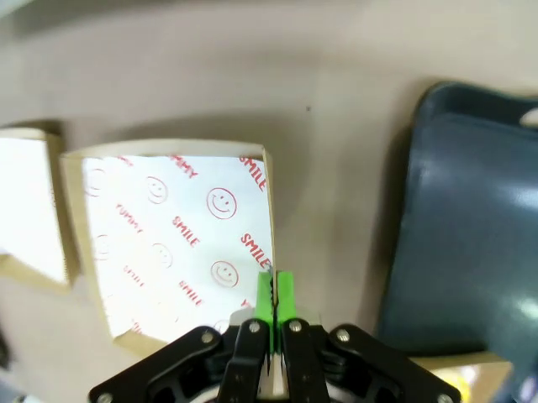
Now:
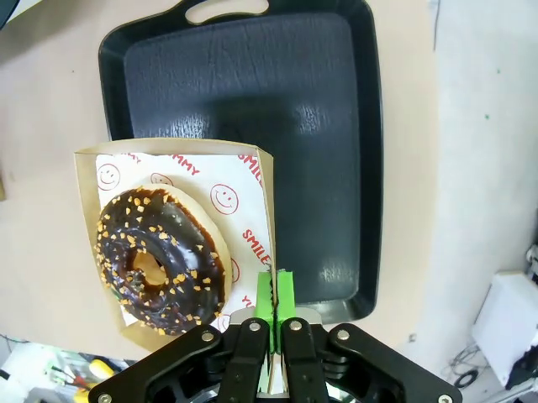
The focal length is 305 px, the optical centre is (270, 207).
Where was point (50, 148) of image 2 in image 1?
hidden
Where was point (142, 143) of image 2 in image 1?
moved
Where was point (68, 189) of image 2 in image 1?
hidden
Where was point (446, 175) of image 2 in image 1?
hidden
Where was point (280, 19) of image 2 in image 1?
out of view
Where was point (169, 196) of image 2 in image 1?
moved
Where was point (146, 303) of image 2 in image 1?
out of view
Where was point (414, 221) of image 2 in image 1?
out of view
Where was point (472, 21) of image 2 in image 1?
out of view
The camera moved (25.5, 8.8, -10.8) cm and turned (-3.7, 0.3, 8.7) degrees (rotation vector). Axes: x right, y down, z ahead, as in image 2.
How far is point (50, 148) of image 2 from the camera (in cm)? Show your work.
Same point in image 1: hidden, so can't triangulate
Depth by eye ≈ 32.7 cm
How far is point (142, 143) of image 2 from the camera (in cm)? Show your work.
Same point in image 1: it moved, so can't triangulate
Depth by eye ≈ 14.5 cm
